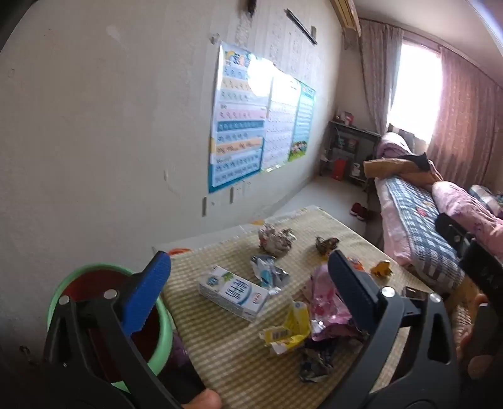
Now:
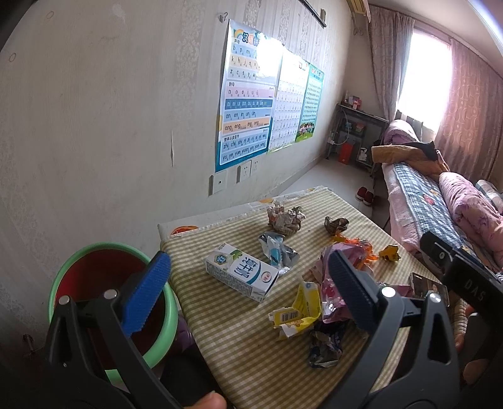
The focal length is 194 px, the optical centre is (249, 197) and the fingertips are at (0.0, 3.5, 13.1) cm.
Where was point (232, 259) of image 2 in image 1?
[224, 281]
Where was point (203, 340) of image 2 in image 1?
[197, 358]
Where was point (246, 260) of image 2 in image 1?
[237, 282]
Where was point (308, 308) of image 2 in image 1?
[299, 327]
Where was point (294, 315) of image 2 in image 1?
[284, 334]
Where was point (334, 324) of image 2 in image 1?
[324, 341]
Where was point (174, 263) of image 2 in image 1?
[169, 285]
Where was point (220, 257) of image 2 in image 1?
[212, 279]
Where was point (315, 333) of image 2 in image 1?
[305, 350]
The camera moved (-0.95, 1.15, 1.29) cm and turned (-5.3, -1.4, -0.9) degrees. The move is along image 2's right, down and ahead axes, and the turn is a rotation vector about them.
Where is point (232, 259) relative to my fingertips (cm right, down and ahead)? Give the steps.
Match in image 1: (224, 281)
Lens distortion: small
Corrected for the turn = (224, 281) rotated by (5.3, 1.4, 0.9) degrees = (228, 260)
Disparity in x = 228 - 232 = -4 px, too small to triangulate
Depth ≈ 30.1 cm
Right of the camera ≈ -2.8 cm
Down from the camera ≈ 10.0 cm
From the fingertips = (right, down, depth) - fingertips = (-2.8, 10.0, 30.1) - (0.0, 3.5, 13.1) = (-2.8, 6.5, 17.0) cm
Would closing now pinch that exact spot? no
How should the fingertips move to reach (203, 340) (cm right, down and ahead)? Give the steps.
Match in image 1: (197, 358)
Lens distortion: too large to triangulate
Depth ≈ 21.1 cm
Right of the camera ≈ -6.5 cm
Down from the camera ≈ 20.1 cm
From the fingertips = (right, down, depth) - fingertips = (-6.5, 20.1, 21.1) - (0.0, 3.5, 13.1) = (-6.5, 16.6, 8.0) cm
Would closing now pinch that exact spot? no
